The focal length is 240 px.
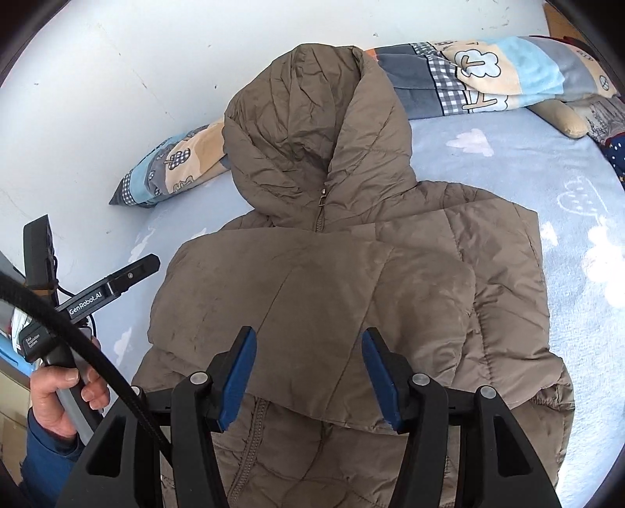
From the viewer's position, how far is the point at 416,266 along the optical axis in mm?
156

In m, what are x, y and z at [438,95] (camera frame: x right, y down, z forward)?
(0.262, -0.350, 0.337)

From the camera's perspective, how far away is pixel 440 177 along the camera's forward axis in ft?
0.962

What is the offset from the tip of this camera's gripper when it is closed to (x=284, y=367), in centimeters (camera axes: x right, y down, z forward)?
(-1.8, 3.1, 2.6)

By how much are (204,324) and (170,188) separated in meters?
0.675

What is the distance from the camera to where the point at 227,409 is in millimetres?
64

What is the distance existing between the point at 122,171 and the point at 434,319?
1177 millimetres

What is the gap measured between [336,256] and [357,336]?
66 millimetres

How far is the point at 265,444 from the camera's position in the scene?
15.5cm

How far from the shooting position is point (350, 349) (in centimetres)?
14.3

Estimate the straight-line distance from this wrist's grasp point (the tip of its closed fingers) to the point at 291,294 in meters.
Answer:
0.057

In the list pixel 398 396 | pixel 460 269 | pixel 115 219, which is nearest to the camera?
pixel 398 396

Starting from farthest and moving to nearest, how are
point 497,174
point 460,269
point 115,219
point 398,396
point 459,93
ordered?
point 115,219 > point 459,93 > point 497,174 > point 460,269 > point 398,396

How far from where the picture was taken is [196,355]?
0.649 ft

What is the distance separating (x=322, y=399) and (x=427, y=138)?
1.464 ft

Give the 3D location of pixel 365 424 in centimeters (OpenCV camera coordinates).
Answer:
(3.4, 9.3, 11.9)

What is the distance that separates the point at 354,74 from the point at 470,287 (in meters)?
0.298

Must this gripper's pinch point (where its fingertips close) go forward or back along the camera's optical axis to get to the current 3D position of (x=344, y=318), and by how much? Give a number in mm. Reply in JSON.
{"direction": "forward", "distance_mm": 27}

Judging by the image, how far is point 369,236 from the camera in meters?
0.214

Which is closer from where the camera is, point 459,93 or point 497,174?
point 497,174

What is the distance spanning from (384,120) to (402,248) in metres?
0.170

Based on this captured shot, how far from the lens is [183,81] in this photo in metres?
0.750

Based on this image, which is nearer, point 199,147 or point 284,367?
point 284,367

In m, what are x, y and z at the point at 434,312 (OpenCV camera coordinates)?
(0.076, 0.026, 0.130)

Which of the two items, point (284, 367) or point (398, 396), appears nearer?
point (398, 396)

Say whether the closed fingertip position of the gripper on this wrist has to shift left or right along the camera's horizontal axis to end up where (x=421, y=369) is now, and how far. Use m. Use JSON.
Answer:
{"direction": "right", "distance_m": 0.061}

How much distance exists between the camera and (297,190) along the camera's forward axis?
31.5cm
